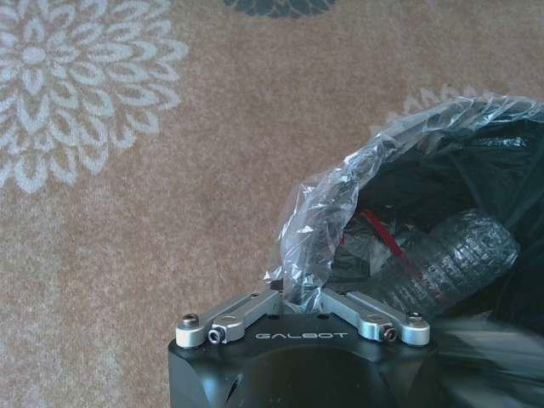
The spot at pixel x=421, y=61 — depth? 60.8 cm
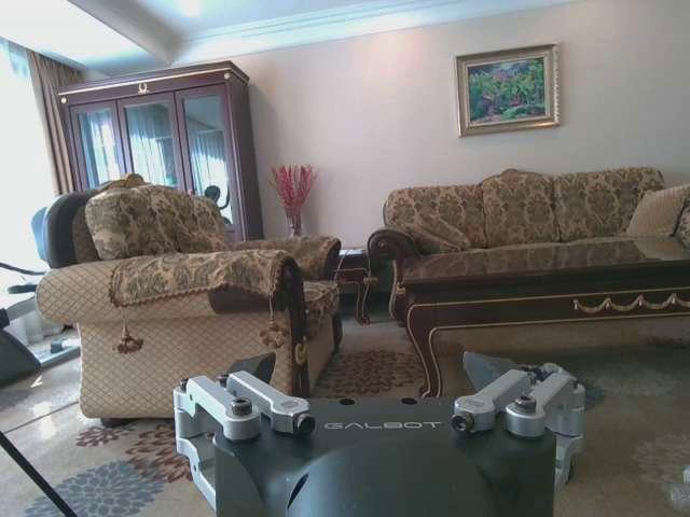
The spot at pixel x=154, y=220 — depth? 171.4 cm
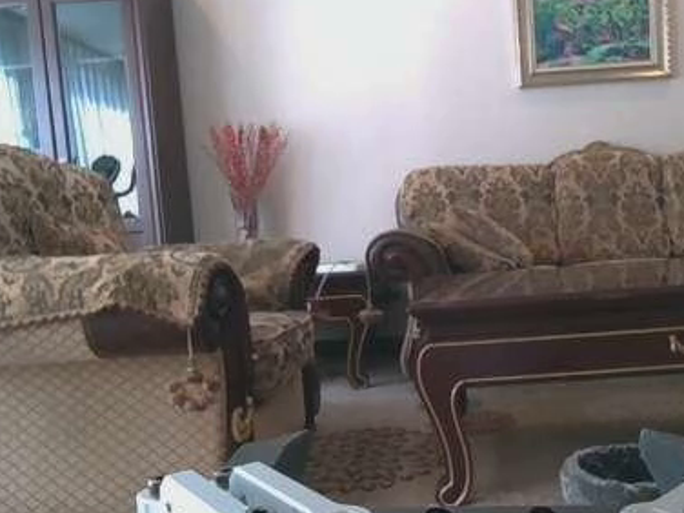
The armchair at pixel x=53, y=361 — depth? 150.7 cm
